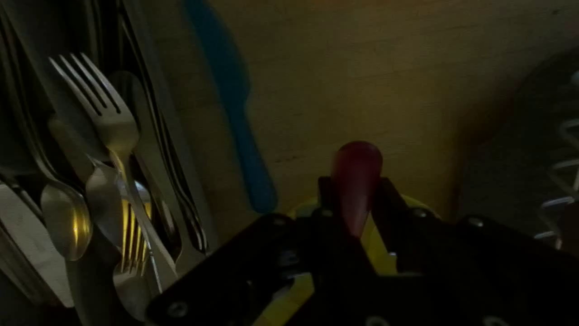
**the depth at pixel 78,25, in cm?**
19.1 centimetres

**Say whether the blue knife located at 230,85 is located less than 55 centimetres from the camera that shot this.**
Yes

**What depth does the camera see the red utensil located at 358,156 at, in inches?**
6.1 inches

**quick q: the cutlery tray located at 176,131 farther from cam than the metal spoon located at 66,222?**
No

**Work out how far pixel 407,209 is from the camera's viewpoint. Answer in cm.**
13.1 centimetres

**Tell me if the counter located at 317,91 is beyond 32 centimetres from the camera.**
No

